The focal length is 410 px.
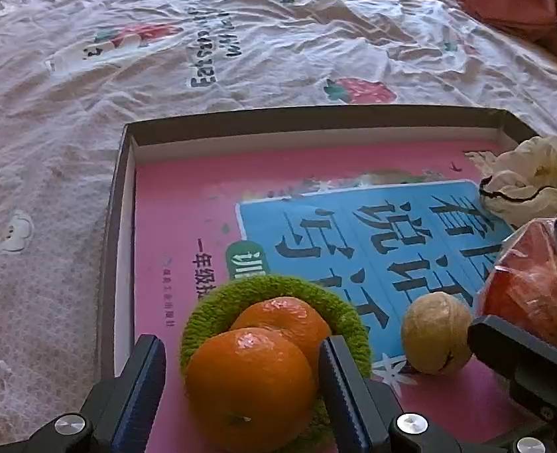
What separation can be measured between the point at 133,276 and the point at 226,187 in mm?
82

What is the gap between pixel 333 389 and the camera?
0.096m

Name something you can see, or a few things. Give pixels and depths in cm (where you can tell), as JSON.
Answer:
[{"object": "pink book", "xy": [180, 262], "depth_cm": 19.8}, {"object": "tray", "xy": [120, 196], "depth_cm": 20.0}, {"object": "walnut", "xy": [436, 332], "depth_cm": 14.4}, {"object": "green nest", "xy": [245, 299]}]

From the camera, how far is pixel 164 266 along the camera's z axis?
195mm

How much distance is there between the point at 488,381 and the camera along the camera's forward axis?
15.6 centimetres

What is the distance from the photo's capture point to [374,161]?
0.903 feet

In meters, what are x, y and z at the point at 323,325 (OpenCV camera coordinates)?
(0.016, 0.034, 0.139)

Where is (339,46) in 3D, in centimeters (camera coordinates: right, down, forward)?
(7.6, -21.5, 45.5)

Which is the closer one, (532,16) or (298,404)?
(298,404)

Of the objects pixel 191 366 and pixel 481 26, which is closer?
pixel 191 366

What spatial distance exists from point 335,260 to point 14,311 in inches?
6.29

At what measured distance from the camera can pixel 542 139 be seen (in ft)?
0.790

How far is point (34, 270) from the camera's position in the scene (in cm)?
17.9

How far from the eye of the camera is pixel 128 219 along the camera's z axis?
0.686ft

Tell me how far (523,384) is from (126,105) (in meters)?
0.322

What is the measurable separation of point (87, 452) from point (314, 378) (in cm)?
6.8

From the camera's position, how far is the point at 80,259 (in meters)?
0.192

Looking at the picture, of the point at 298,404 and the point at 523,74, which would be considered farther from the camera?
the point at 523,74
